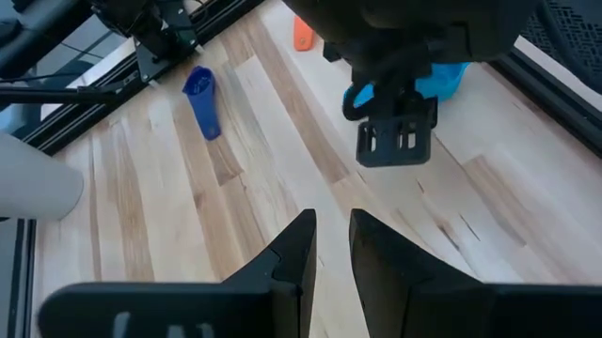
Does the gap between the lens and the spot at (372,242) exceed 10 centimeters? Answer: No.
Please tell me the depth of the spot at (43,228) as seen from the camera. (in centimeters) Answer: 53.1 centimeters.
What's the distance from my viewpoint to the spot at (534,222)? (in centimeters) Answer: 27.2 centimeters.
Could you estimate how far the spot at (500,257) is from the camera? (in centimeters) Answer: 27.2 centimeters.
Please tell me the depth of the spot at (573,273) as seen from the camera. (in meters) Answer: 0.249 meters.
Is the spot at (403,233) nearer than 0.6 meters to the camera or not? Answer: Yes.
